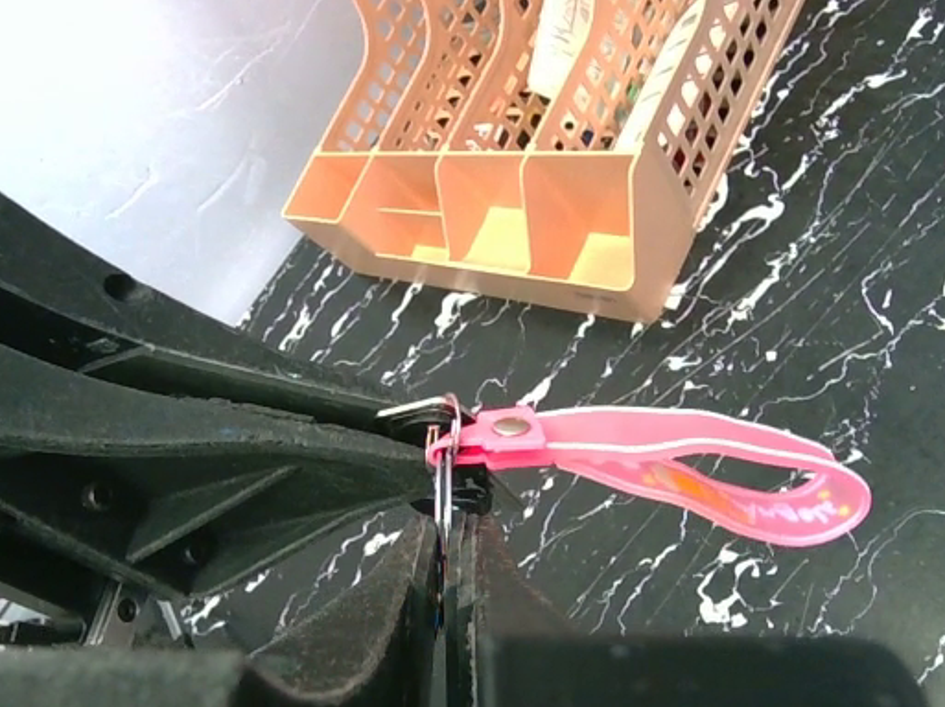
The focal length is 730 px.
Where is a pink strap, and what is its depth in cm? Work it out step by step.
Pixel: (623, 448)
Opposite edges: (657, 500), (680, 411)
Size in pixels = sqrt((680 - 657)^2 + (500 - 411)^2) = 92 px
True size ≈ 2.1 cm
Depth = focal length * true size / size in pixels = 730 * 2.1 / 92 = 16.7 cm
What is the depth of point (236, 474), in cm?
16.0
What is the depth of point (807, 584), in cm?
35.6
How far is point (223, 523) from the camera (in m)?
0.180
